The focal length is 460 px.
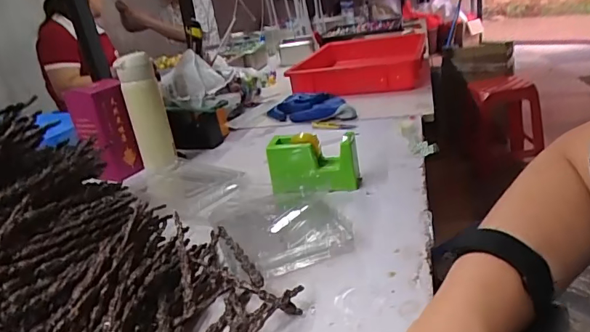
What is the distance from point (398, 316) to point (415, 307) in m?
0.020

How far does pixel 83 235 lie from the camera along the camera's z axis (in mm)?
504

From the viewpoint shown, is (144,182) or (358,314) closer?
(358,314)

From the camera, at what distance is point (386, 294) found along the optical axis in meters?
0.441

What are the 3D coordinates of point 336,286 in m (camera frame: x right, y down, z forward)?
(0.042, 0.123, 0.464)

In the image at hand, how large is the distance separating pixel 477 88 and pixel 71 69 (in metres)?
1.815

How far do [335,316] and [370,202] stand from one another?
23.0 centimetres

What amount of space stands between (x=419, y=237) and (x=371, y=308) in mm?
135

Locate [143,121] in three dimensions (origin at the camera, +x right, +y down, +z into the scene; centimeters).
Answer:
(-27.0, -7.9, 84.1)

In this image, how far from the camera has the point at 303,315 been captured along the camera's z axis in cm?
43.0

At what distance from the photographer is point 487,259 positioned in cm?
30.6

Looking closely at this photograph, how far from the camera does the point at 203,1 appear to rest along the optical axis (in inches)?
84.33

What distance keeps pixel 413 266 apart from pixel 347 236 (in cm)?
8.6

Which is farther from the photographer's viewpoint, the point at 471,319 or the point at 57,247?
the point at 57,247

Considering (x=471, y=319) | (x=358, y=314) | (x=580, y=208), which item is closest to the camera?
(x=471, y=319)

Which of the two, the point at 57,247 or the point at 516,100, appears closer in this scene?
the point at 57,247

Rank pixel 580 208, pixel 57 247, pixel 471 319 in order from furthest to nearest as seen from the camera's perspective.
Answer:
pixel 57 247
pixel 580 208
pixel 471 319

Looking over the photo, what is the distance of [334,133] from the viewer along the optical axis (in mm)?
931

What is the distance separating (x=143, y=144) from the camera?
85.8cm

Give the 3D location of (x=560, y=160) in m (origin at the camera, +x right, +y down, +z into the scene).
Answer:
(0.211, -0.004, 0.356)

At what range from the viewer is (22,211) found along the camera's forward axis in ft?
1.546

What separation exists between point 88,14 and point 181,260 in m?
0.552

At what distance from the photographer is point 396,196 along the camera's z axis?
0.630 meters
